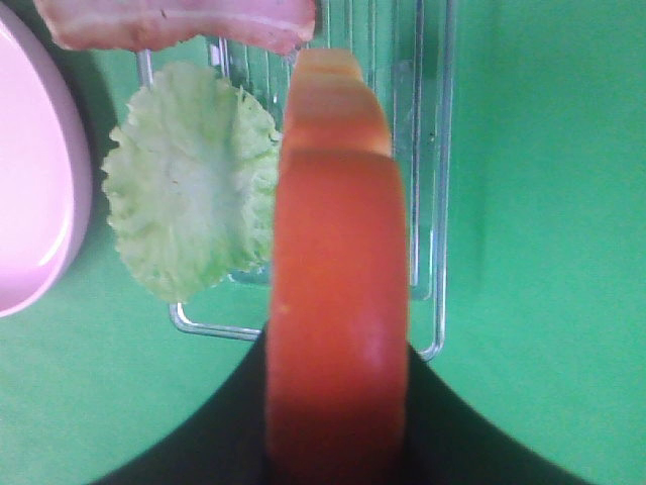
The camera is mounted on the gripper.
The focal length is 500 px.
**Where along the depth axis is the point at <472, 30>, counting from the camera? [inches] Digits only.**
8.9

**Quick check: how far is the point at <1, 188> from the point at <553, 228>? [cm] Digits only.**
31.5

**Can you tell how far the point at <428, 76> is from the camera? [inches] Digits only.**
9.4

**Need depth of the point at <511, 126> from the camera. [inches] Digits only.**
9.2

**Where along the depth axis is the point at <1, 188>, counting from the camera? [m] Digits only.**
0.312

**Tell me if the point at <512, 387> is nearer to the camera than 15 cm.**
no

